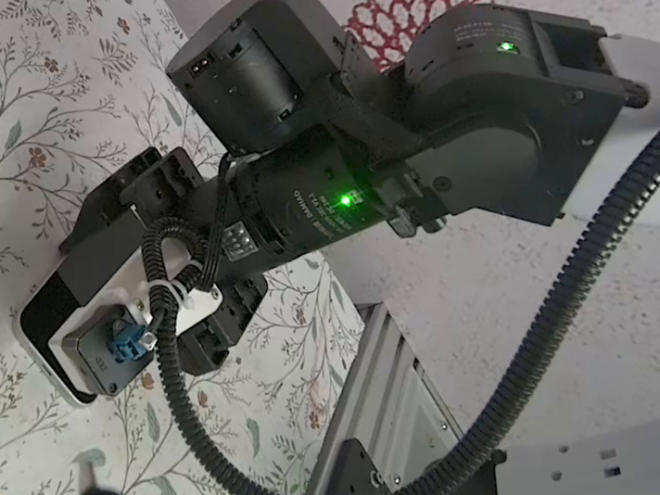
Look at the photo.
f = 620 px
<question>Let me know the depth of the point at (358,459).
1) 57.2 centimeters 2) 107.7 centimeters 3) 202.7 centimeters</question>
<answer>1</answer>
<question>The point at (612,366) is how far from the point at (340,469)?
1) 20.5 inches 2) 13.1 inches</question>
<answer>2</answer>
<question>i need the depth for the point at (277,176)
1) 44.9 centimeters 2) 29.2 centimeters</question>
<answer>2</answer>
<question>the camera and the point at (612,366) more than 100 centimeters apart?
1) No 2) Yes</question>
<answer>1</answer>
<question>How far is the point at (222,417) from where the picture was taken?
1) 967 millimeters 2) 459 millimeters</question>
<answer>2</answer>
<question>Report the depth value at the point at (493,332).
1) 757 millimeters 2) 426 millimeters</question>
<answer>1</answer>
